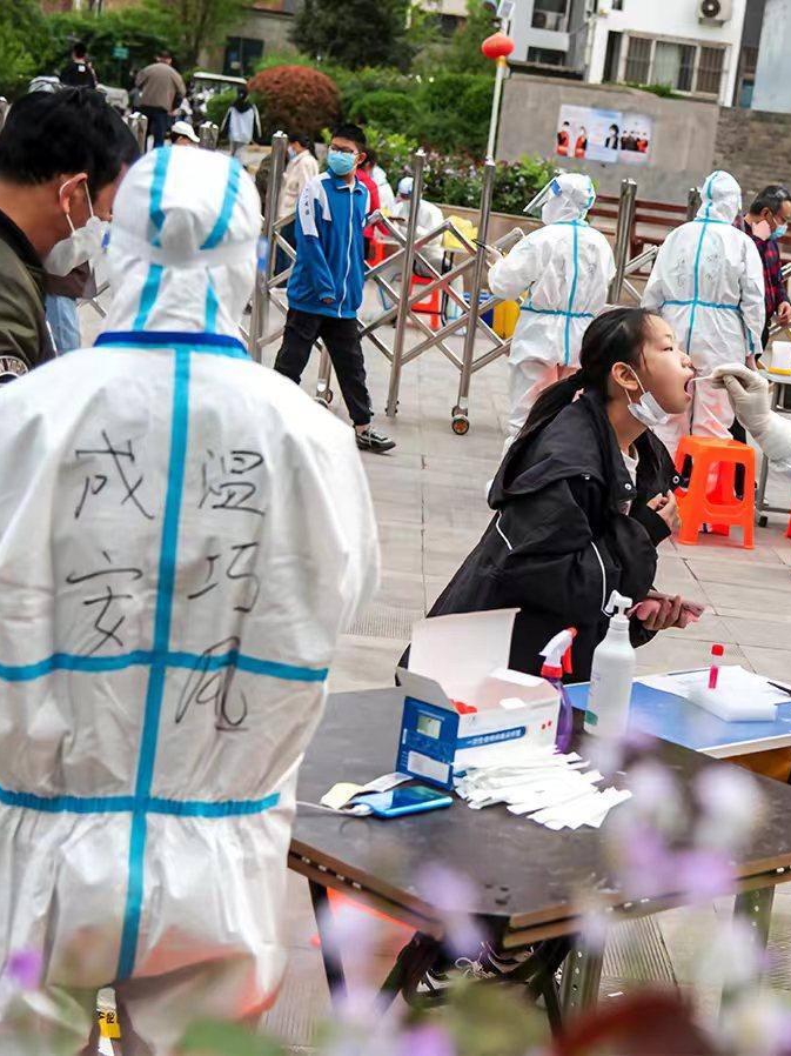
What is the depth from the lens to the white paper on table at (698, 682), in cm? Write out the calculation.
Opposite edges: (636, 681), (782, 690)
True size parallel to the image plane ≈ 34.5 cm
Size in the image = √((782 - 636)² + (690 - 681)²) = 146 px
Focal length ≈ 1680 px
Distance = focal length × true size / size in the image = 1680 × 34.5 / 146 = 397.0 cm
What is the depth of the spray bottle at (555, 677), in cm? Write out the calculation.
Opposite edges: (566, 629), (562, 753)
True size parallel to the image plane ≈ 24.7 cm
Size in the image = √((566 - 562)² + (753 - 629)²) = 124 px
Distance = focal length × true size / size in the image = 1680 × 24.7 / 124 = 334.6 cm
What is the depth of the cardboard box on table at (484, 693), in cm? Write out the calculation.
Opposite edges: (450, 615), (450, 791)
True size parallel to the image plane ≈ 31.7 cm
Size in the image = 791 - 615 = 176 px
Distance = focal length × true size / size in the image = 1680 × 31.7 / 176 = 302.6 cm
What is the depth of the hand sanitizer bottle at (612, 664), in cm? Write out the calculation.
Opposite edges: (622, 595), (603, 738)
True size parallel to the image plane ≈ 28.7 cm
Size in the image = √((622 - 603)² + (738 - 595)²) = 144 px
Distance = focal length × true size / size in the image = 1680 × 28.7 / 144 = 334.8 cm
